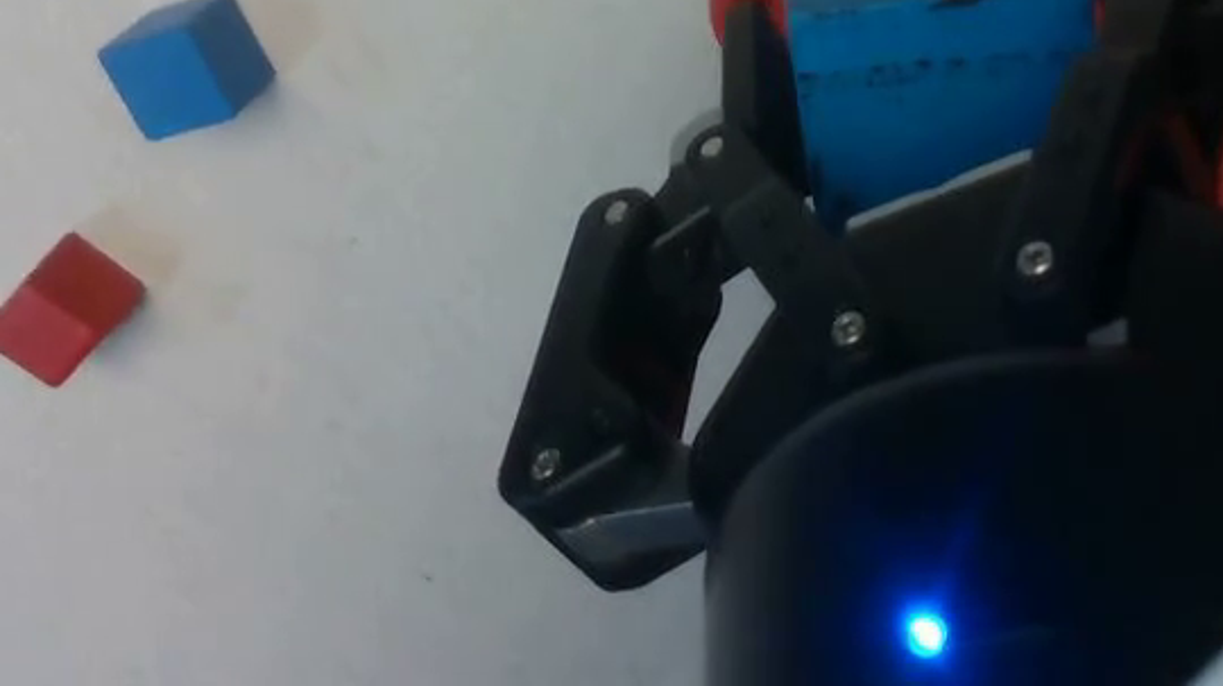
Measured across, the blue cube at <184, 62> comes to 39 mm.
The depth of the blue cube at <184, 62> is 371 mm.
